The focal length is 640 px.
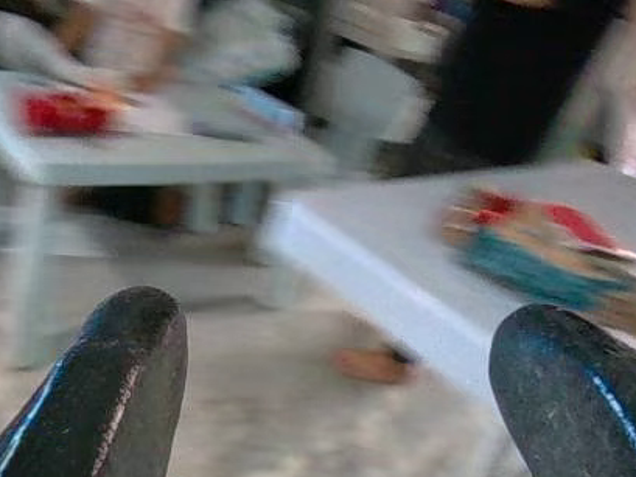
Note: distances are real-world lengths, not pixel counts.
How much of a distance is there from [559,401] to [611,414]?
12 millimetres

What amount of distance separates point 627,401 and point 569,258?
415mm

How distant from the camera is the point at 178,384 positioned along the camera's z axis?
102 mm

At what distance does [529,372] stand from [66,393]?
0.062 metres

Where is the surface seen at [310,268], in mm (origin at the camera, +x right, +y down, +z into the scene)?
(-7, 23, 492)

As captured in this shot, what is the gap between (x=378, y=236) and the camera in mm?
490

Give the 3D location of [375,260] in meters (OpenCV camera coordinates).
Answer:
(0.041, 0.016, 0.455)

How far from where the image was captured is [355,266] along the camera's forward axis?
18.18 inches

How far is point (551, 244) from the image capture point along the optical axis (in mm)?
471

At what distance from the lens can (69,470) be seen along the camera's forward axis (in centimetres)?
5.7

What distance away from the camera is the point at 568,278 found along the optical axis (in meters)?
0.447

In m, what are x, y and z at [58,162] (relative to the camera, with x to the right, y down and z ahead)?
(-0.443, -0.130, 1.070)

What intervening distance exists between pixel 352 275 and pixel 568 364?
382mm

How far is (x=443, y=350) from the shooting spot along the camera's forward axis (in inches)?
16.34

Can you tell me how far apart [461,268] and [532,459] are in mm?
398

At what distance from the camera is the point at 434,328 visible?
0.420 m

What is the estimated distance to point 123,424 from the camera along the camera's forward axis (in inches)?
2.59

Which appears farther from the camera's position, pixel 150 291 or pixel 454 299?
pixel 454 299

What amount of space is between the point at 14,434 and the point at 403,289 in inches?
15.20
